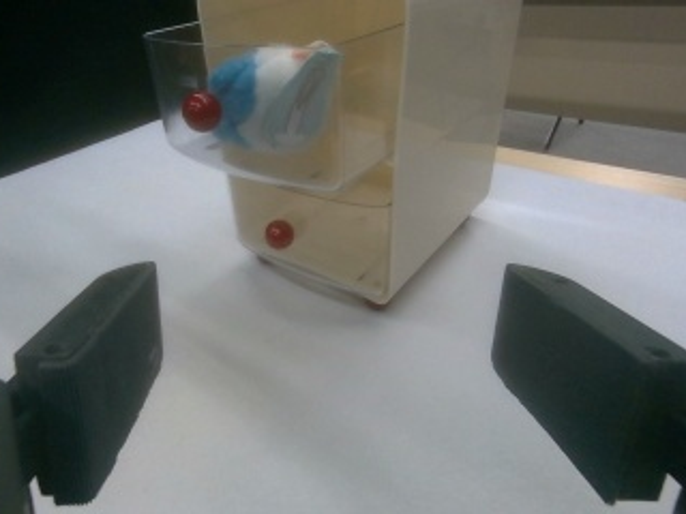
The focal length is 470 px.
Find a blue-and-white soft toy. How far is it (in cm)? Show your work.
Pixel: (271, 84)
Edges: (272, 47), (281, 151)
Apparent size = sqrt((281 - 272)**2 + (151 - 47)**2) = 104 px
Real size ~ 4.1 cm
Depth = focal length * real size / apparent size = 470 * 4.1 / 104 = 18.5 cm
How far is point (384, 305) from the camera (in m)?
0.300
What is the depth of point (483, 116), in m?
0.301
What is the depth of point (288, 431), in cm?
22.6
